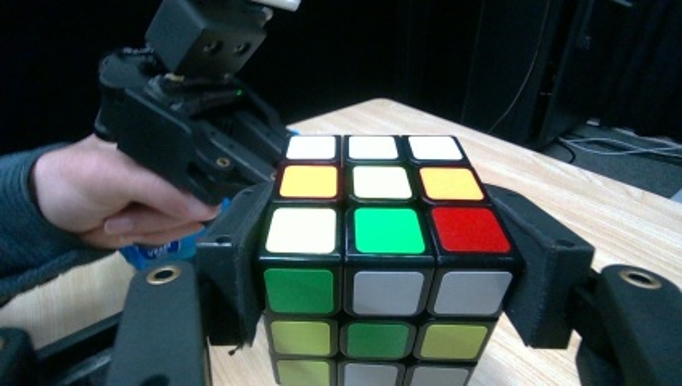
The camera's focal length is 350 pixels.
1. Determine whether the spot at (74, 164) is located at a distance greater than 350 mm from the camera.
No
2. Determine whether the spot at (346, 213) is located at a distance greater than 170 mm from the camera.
No
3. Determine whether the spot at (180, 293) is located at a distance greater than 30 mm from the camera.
Yes
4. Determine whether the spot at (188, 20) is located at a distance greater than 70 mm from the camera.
Yes
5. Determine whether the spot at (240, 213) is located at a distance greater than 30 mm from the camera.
Yes
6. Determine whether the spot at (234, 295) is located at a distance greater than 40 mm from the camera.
Yes
